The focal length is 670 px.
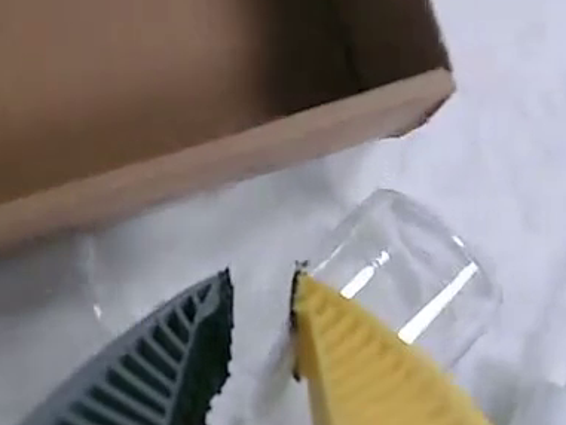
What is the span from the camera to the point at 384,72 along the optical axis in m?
0.18

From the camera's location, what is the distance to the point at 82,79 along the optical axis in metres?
0.19

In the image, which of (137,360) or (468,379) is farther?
(468,379)

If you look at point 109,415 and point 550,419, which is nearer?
point 109,415

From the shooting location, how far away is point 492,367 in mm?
190

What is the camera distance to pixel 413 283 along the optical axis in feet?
0.62

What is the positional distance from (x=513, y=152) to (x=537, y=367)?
2.46 inches

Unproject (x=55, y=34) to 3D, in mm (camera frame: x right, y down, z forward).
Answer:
(-64, -50, 189)

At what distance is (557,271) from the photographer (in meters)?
0.20

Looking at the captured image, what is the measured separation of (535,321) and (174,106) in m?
0.12

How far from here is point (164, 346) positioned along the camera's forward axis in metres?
0.11

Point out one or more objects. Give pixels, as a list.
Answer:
- clear bottle (412, 284)

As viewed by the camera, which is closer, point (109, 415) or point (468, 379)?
point (109, 415)

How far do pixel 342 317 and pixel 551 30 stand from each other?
136 millimetres

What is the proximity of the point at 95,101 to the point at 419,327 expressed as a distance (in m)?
0.11

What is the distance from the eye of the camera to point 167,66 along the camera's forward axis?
191 millimetres

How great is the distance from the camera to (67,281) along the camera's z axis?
17.7cm

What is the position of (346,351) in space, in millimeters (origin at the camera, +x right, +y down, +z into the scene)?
(11, 24, 115)
